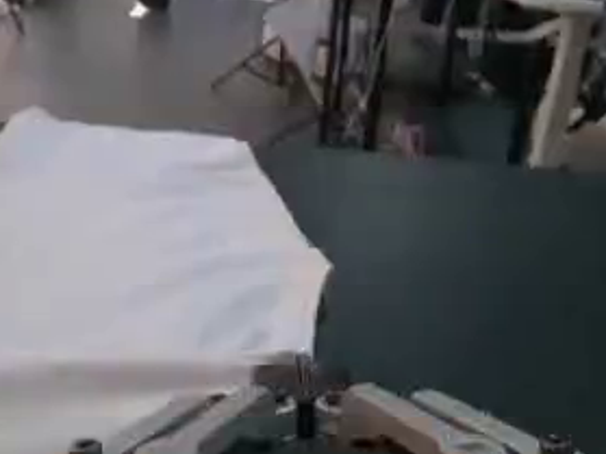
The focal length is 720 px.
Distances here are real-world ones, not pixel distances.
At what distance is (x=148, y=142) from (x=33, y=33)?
4.059 meters

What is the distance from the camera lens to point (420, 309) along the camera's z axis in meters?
0.411

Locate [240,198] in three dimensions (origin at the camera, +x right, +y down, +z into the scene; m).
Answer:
(-0.046, -0.020, 0.514)

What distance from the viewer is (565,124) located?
167.3 cm

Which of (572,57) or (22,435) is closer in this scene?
(22,435)

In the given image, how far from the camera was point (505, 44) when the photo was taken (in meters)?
3.859

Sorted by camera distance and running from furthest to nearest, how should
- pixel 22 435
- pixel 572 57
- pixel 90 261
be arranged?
pixel 572 57
pixel 90 261
pixel 22 435

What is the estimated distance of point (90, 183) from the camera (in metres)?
0.515

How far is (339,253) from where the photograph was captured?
18.12 inches

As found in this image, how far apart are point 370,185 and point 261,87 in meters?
3.073

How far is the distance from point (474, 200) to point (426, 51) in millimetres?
3642

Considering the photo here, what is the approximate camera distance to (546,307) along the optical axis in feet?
1.394

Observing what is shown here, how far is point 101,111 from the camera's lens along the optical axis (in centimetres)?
307.7

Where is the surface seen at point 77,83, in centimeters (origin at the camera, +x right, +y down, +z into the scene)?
(-109.6, -69.3, 340.6)

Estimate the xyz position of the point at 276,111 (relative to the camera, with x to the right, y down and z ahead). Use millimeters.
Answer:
(-122, -521, 3241)

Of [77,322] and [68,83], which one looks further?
[68,83]

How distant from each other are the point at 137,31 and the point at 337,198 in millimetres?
4275

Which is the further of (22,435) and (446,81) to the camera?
(446,81)

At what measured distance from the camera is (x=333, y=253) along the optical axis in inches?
18.09

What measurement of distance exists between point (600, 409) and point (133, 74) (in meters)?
3.543

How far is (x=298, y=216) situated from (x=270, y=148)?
11.9 cm

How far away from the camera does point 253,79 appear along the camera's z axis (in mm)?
3706

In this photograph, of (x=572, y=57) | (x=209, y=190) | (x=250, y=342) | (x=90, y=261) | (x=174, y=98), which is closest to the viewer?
(x=250, y=342)
